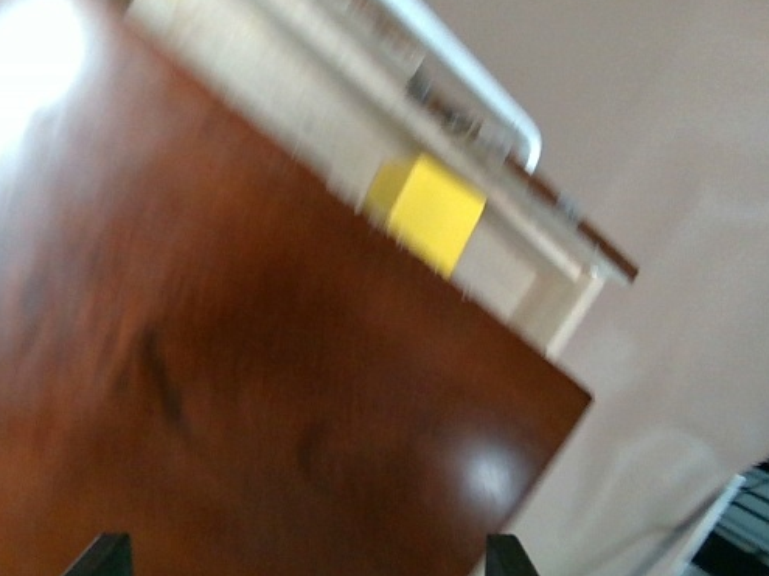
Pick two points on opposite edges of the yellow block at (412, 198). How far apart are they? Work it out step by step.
Physical size ≈ 6.4 cm
Edge pixels: (378, 174), (468, 238)
Size in the image = √((468 − 378)² + (238 − 174)²) = 110 px
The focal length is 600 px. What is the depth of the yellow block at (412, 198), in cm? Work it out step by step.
Depth = focal length × physical size ÷ size in the image = 600 × 6.4 ÷ 110 = 34.9 cm
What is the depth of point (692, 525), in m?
0.736
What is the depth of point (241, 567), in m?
0.291
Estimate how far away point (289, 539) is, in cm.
29.7
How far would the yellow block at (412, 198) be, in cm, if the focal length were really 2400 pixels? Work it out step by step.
Depth = focal length × physical size ÷ size in the image = 2400 × 6.4 ÷ 110 = 139.6 cm
